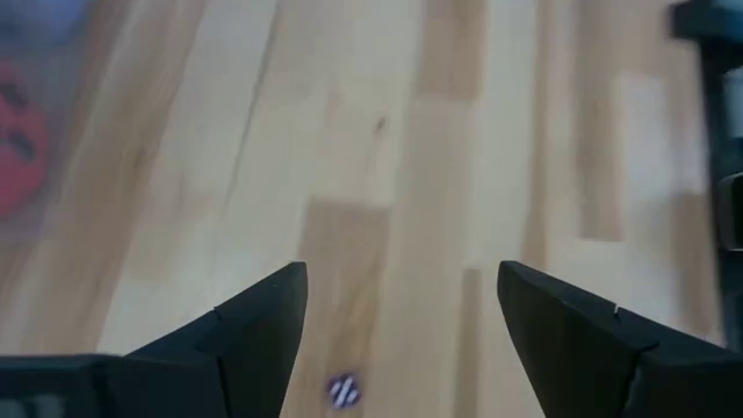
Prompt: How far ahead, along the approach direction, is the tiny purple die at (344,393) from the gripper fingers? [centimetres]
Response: ~4.6 centimetres.

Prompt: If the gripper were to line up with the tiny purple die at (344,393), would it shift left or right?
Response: Left.

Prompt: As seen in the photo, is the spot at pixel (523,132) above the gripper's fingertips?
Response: Yes.

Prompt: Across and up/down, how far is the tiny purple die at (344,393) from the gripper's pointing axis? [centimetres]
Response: Left 2.5 centimetres and down 9.1 centimetres.

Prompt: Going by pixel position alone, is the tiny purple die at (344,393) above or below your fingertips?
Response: Below.

